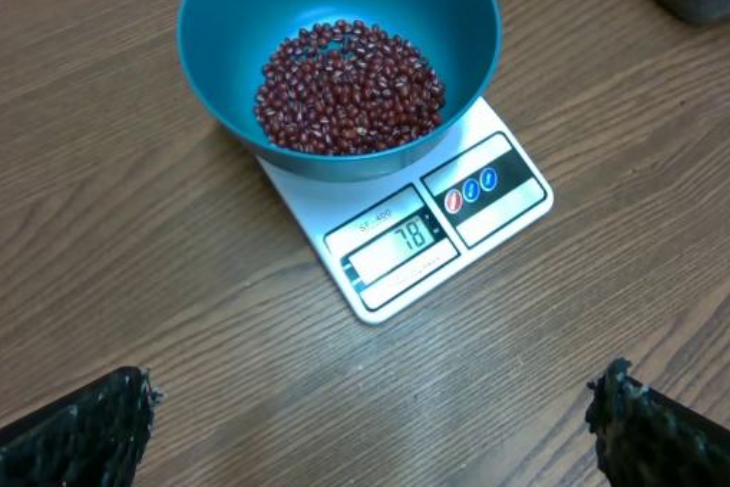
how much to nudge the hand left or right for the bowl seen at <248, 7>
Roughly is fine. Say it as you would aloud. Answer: three inches left
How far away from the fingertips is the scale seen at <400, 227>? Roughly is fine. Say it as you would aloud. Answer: eight inches
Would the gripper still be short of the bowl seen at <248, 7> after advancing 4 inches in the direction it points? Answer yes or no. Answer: yes
